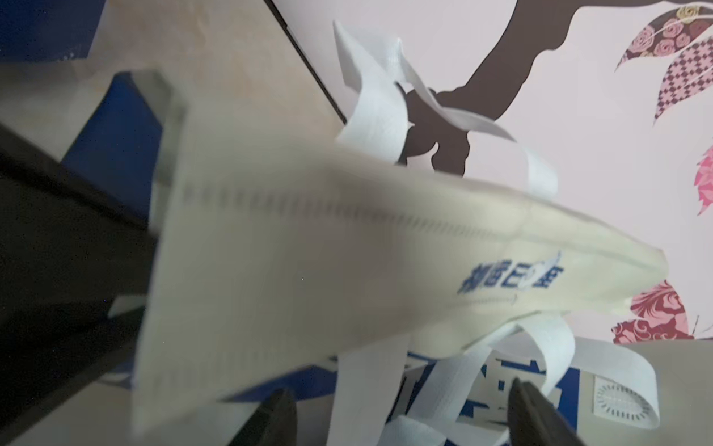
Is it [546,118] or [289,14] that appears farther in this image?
[289,14]

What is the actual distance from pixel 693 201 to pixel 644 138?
2.99 inches

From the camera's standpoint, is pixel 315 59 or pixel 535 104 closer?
pixel 535 104

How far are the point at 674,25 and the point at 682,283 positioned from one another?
0.248 metres

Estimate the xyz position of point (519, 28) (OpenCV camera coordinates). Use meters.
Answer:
(0.164, -0.182, 0.352)

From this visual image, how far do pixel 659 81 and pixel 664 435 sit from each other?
28.7cm

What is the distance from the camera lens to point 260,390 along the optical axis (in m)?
0.218

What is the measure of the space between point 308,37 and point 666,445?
0.482 metres

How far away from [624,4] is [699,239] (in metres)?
0.229

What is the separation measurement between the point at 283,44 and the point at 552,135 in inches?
12.29

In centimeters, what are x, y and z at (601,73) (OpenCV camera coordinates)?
(23.6, -13.4, 33.0)

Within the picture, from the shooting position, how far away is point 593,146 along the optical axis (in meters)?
0.363

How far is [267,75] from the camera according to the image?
15.77 inches

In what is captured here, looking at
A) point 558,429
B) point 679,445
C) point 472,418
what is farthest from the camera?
point 472,418

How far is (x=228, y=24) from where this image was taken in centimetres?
38.9

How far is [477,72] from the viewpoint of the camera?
1.286 ft

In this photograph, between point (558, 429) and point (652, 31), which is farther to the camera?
point (652, 31)

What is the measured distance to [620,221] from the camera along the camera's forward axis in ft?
1.252

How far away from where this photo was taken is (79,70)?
290 millimetres

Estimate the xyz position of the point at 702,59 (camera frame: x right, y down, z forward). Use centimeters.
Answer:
(29.9, -13.1, 28.5)

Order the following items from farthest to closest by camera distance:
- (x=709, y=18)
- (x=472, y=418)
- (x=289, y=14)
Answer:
(x=289, y=14)
(x=709, y=18)
(x=472, y=418)

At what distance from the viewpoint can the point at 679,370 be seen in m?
0.189

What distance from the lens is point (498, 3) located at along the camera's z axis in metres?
0.351
